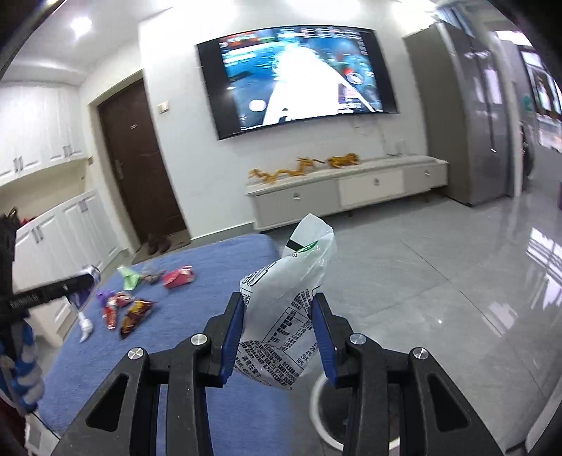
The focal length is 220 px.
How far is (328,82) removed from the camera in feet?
4.224

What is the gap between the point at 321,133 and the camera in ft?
5.037

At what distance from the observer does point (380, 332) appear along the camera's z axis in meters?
0.721

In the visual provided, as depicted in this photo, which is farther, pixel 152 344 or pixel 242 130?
pixel 242 130

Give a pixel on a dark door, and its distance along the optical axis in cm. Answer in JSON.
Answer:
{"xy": [141, 168], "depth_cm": 202.2}

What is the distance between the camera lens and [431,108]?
134.6 centimetres

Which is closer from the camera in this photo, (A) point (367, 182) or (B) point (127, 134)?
(A) point (367, 182)

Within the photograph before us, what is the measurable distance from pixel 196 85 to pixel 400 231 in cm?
187.8

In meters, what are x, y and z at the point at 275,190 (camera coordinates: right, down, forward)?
(-0.015, -0.365, 1.421)

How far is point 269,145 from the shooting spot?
1.538 m

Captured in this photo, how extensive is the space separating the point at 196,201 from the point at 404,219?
167.7 centimetres

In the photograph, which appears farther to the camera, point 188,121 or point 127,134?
point 127,134

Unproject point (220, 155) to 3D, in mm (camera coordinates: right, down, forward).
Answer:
(-439, -691, 1536)

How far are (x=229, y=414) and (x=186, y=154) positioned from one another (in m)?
1.730

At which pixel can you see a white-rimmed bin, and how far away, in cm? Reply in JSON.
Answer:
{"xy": [318, 410], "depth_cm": 32.5}

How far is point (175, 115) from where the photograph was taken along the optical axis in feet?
4.414

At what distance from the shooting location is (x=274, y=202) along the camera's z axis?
4.786ft

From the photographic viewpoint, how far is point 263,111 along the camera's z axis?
53.26 inches

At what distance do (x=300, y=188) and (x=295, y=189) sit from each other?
0.116ft

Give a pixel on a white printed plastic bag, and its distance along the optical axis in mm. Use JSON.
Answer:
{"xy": [288, 316], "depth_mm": 114}
